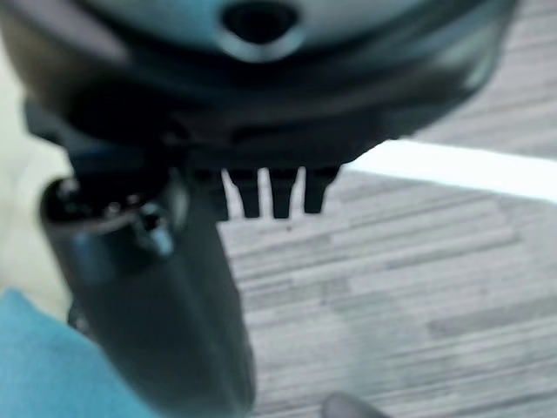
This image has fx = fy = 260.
**Does pixel (x=135, y=333) or pixel (x=169, y=31) sit farther from the camera?**
pixel (x=135, y=333)

**Guess how far pixel (x=34, y=51) is from the lens. (in millimetres)**
45 mm

**Please give distance of pixel (x=197, y=178) from pixel (x=135, y=333). (in millimetres)**
46 mm

**i need the depth for pixel (x=310, y=367)
(in millimetres)**
412 mm

**What's the additional depth of pixel (x=420, y=151) compared with pixel (x=197, y=178) (millimetres)?**
462 mm

